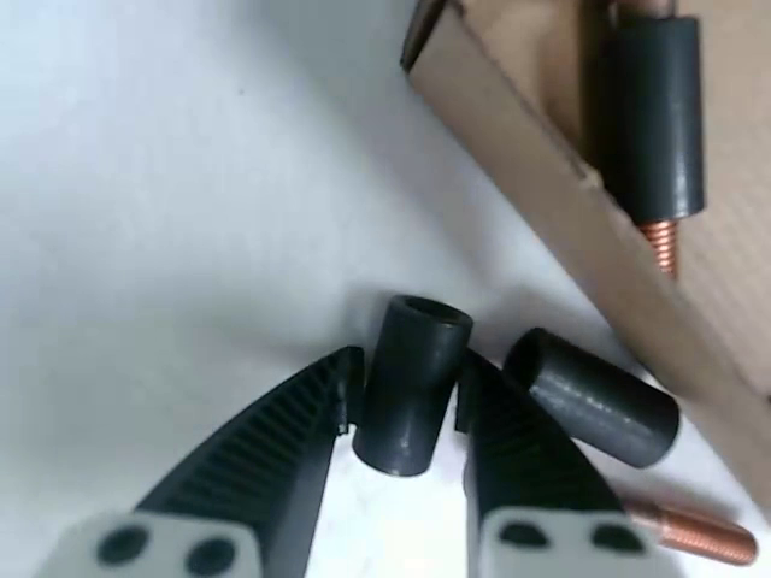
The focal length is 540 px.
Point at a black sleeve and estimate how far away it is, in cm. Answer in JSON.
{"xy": [416, 349], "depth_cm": 12.1}
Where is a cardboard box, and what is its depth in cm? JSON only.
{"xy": [530, 134], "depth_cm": 10.5}
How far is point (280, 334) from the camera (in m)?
0.14
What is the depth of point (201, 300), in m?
0.14
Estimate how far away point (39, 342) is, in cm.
13.7
